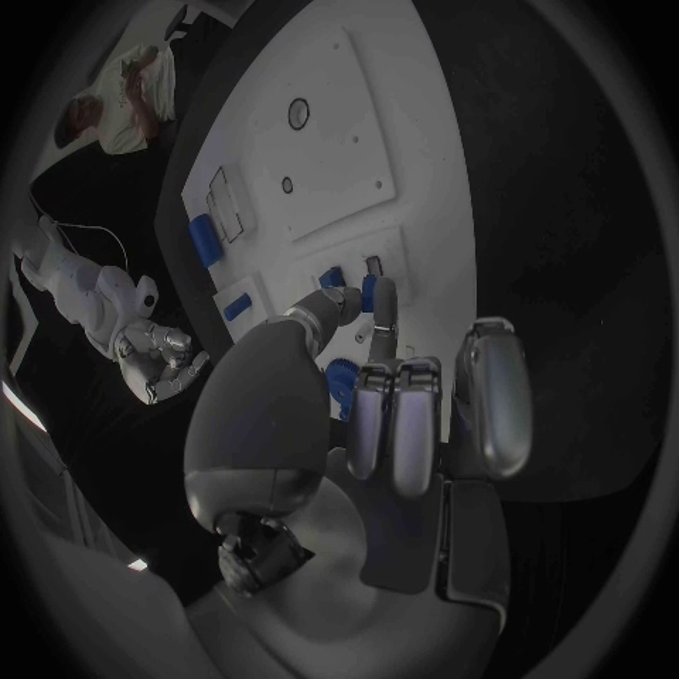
Q: How much more depth does the spot at pixel <289, 265> have than the spot at pixel <395, 229>, in centimetres?
A: The spot at pixel <289, 265> sits 6.2cm further back.
Q: The spot at pixel <190, 249> vs the spot at pixel <304, 269>: is the first one nearer the camera? (yes/no)
A: No.
Q: Depth reading at the spot at pixel <266, 242>, in centimetres?
A: Looks like 20.0cm.
Q: Give me the range from the camera to the spot at pixel <351, 335>. Measure in centimetres.
A: Estimated at 20.5cm.
Q: Camera-to-spot at pixel <406, 135> range, in centimetres?
A: Close to 9.7cm.
Q: What distance is there between the spot at pixel <395, 229> and the spot at pixel <289, 265>, in centimetres?
A: Best guess: 11.3cm.
